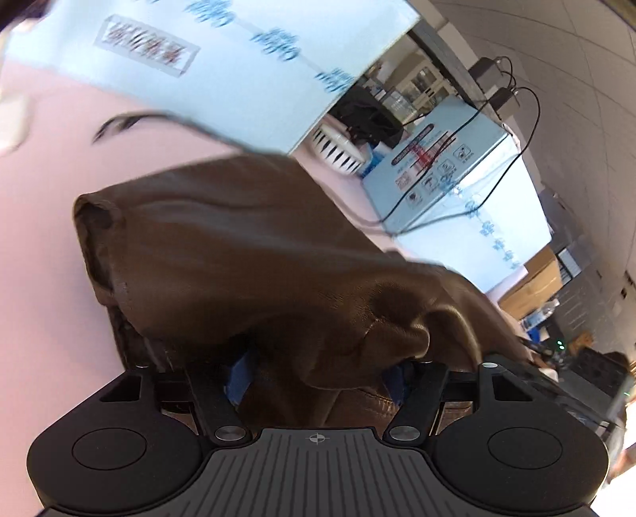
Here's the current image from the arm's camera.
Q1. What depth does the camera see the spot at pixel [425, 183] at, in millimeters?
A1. 466

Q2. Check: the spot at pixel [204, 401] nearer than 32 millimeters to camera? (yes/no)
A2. no

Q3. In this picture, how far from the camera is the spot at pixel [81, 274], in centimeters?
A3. 13.1

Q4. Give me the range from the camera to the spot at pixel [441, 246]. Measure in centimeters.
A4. 54.8

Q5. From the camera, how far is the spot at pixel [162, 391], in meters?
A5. 0.079

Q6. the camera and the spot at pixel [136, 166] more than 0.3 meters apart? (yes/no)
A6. no

